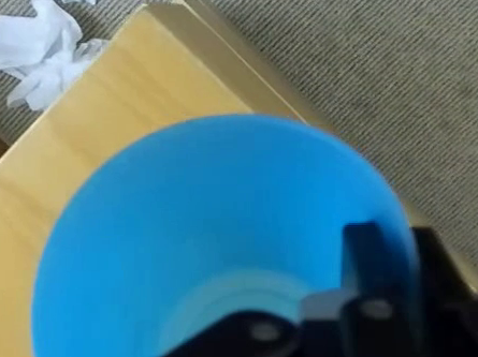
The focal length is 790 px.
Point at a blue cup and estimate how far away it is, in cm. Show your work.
Location: (197, 234)
Opposite edges: (32, 303), (378, 174)
Size in pixels = √((378 - 32)² + (303 - 174)²) = 369 px
Physical size ≈ 7.8 cm
Depth = focal length × physical size / size in pixels = 790 × 7.8 / 369 = 16.7 cm
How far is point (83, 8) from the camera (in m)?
1.05
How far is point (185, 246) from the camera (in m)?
0.18
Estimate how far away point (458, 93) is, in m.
1.07
